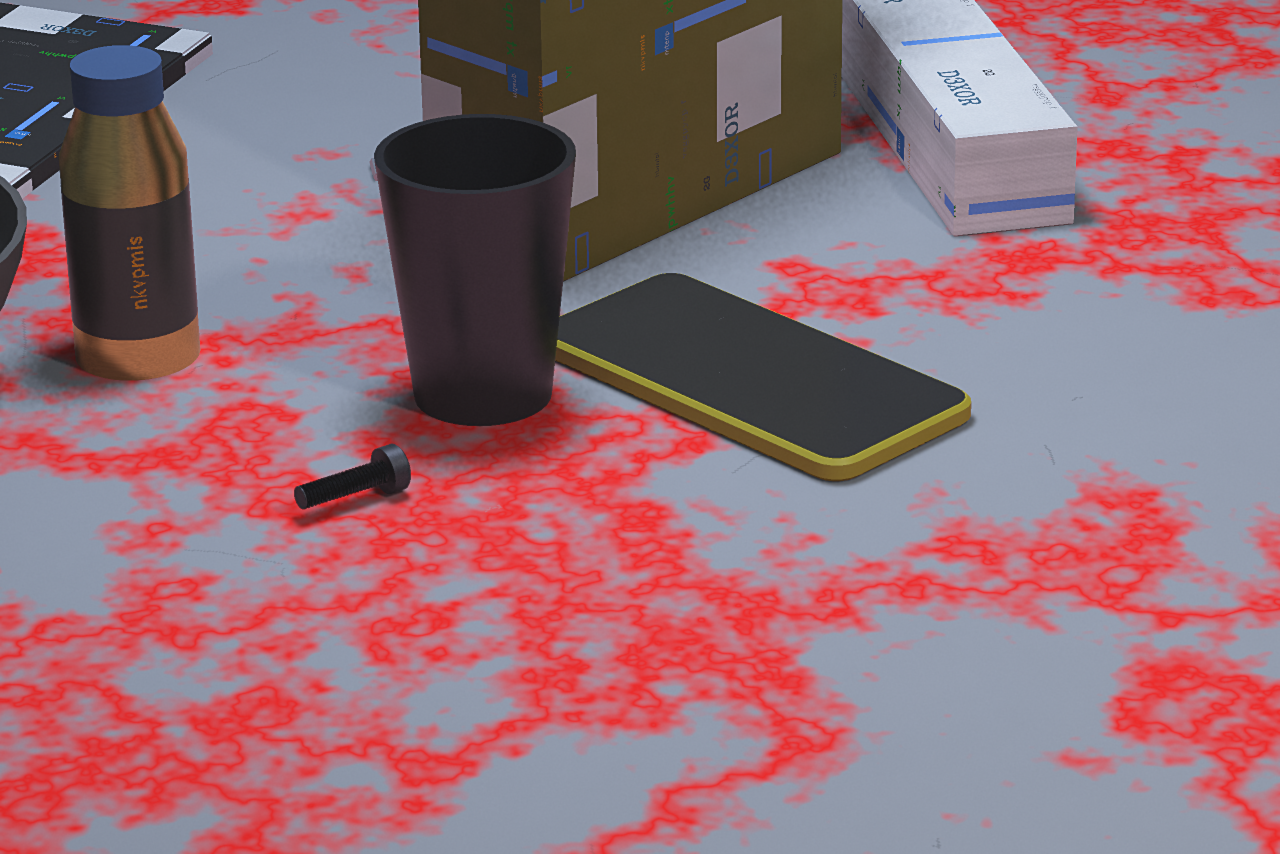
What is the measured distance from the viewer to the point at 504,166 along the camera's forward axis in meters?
1.340

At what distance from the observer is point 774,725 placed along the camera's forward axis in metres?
1.159

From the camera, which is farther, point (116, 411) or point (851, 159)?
point (851, 159)

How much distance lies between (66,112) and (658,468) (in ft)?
1.180

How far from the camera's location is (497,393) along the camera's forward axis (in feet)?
4.338

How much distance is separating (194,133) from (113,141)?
0.737 feet

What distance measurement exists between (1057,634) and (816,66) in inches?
14.10

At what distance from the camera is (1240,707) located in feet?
3.820

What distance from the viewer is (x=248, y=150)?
5.036 ft

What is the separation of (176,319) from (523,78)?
14.6 cm

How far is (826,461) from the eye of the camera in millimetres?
1288

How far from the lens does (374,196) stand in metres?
1.495

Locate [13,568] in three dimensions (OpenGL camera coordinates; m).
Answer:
(-0.193, -0.044, -1.247)

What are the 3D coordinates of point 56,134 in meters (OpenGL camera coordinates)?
(-0.220, 0.110, -1.528)

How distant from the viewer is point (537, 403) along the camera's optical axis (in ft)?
4.378

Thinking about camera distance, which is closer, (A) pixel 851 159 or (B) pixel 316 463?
(B) pixel 316 463

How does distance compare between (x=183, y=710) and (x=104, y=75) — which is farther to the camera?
(x=104, y=75)
